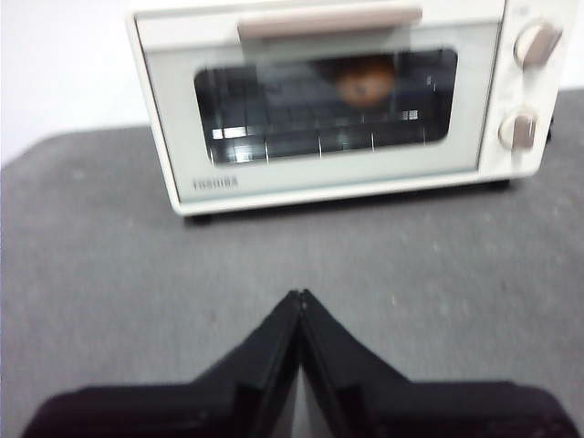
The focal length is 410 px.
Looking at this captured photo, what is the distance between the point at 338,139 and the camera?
15.06 inches

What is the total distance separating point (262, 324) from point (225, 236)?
301 mm

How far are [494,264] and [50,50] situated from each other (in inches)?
28.71

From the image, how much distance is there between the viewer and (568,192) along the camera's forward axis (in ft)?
1.422

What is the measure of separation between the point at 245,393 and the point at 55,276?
365mm

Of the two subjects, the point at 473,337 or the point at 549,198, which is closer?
the point at 473,337

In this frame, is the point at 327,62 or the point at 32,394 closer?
the point at 32,394

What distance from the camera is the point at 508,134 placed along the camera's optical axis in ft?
1.273

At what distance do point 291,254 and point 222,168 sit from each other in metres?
0.100

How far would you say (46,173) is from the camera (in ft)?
1.859

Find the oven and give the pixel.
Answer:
(333, 100)

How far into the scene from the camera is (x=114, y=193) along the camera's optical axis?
50.0 cm

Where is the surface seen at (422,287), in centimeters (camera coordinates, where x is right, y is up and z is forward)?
(9.6, -5.3, 32.0)

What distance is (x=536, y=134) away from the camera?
392 millimetres

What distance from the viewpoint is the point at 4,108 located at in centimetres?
71.0

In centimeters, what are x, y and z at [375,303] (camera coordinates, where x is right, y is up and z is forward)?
(5.7, -6.2, 30.8)

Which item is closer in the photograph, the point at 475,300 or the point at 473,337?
the point at 473,337

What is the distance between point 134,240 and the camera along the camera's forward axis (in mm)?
406
